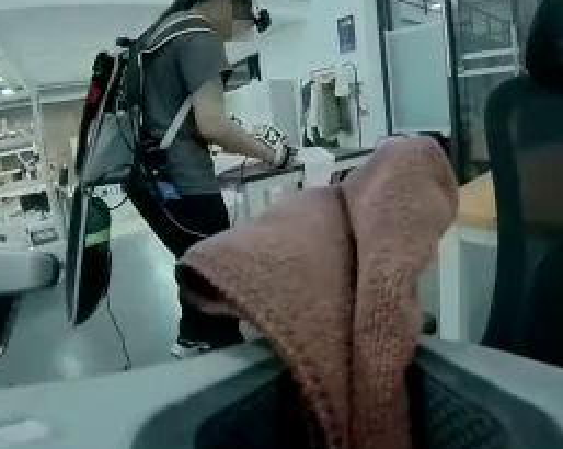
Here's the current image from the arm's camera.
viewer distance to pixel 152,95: 38 inches
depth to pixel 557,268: 15 inches
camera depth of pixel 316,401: 4 inches
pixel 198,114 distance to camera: 38 inches
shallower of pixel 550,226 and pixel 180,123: pixel 550,226
